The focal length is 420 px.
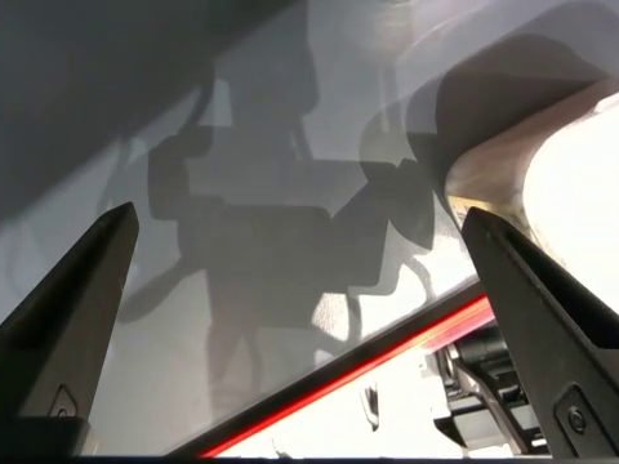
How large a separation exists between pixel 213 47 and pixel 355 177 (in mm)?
87

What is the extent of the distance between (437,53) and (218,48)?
0.309 ft

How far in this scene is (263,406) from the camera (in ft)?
0.672

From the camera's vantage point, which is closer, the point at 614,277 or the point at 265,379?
the point at 614,277

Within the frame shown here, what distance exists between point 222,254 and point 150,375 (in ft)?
0.246

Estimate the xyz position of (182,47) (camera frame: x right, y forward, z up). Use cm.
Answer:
(-5.8, 19.0, 8.5)

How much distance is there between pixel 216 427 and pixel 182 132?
0.147m

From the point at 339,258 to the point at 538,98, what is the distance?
4.10 inches

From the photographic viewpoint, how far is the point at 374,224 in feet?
0.630

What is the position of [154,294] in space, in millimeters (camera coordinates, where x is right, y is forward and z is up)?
(-77, 204, -31)

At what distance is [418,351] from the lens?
7.61 inches

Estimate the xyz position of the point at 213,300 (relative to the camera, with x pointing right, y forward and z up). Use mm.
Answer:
(-47, 203, -34)

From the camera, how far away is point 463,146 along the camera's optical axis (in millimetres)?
185

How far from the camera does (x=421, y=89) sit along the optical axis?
0.181m

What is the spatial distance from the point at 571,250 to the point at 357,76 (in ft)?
0.371

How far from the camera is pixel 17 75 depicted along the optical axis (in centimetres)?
19.4

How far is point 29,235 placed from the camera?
20.4cm

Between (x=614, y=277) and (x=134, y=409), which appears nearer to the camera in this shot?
(x=614, y=277)

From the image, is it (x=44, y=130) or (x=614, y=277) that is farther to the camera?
(x=44, y=130)

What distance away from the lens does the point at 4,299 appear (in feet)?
0.683

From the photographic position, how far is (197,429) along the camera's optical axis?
0.211 metres
